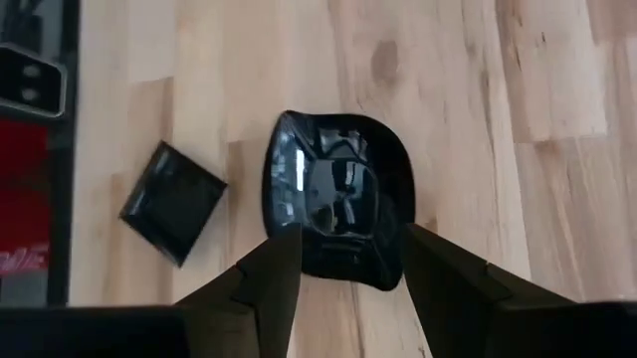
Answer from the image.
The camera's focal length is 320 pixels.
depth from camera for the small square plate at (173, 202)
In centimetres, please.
Around 21.3 centimetres.
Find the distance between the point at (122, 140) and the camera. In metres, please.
Around 0.246 metres.
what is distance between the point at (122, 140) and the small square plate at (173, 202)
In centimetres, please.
Around 7.8 centimetres.
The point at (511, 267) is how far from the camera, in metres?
Around 0.169 metres.
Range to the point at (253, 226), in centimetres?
Around 21.0 centimetres.
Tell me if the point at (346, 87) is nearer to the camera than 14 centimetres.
No.
